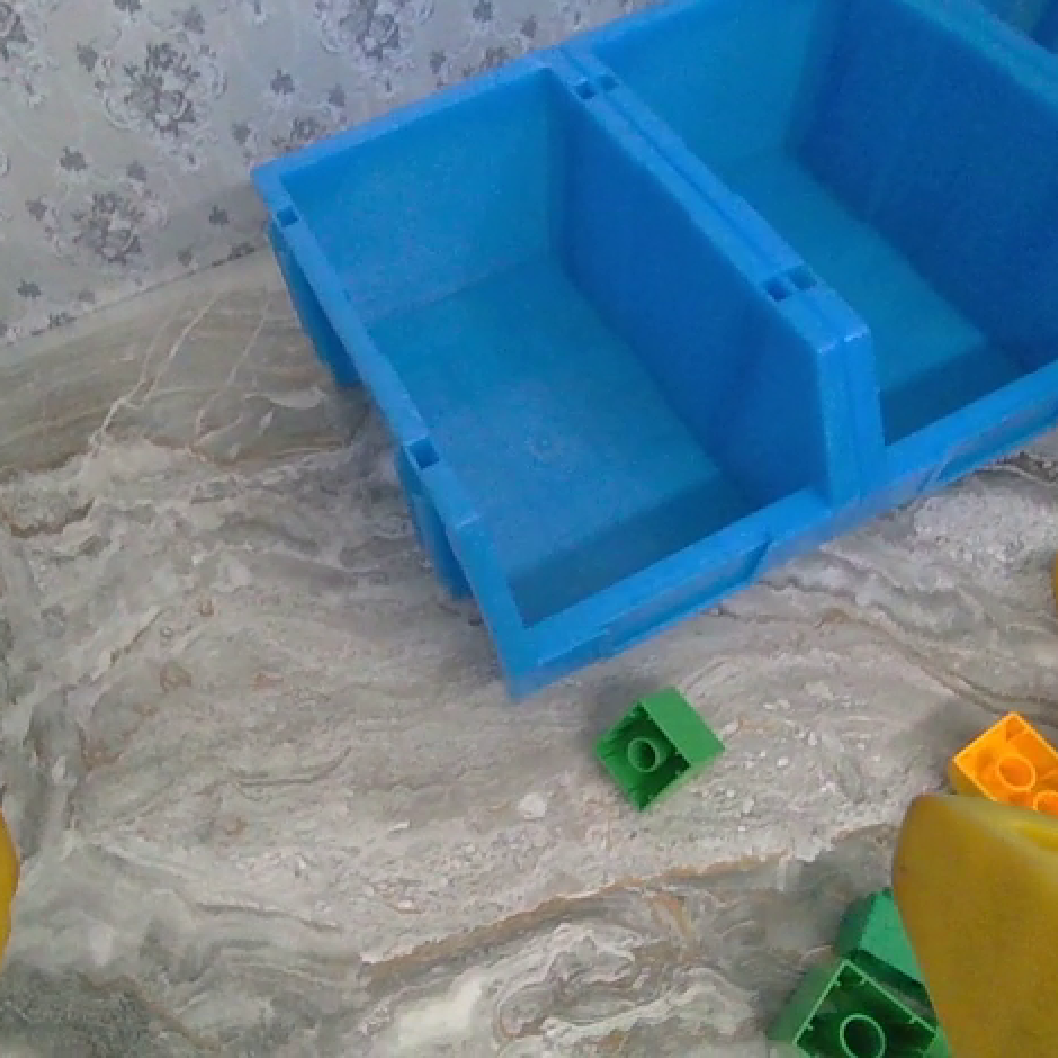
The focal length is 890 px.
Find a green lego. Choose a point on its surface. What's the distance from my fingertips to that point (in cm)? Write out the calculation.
Where the fingertips would meet: pixel (448, 851), depth ≈ 9.3 cm
Green lego: pixel (658, 743), depth ≈ 33.2 cm
Forward = object depth - fingertip depth = 33.2 - 9.3 = 23.9 cm
Right of the fingertips ≈ 8.2 cm
Down from the fingertips ≈ 5.0 cm
Distance = √(forward² + right² + down²) = √(23.9² + 8.2² + 5.0²) = 25.8 cm
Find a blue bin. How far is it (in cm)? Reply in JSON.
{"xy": [712, 280], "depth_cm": 34.5}
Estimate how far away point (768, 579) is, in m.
0.38
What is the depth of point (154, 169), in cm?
47.6
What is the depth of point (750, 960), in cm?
31.5
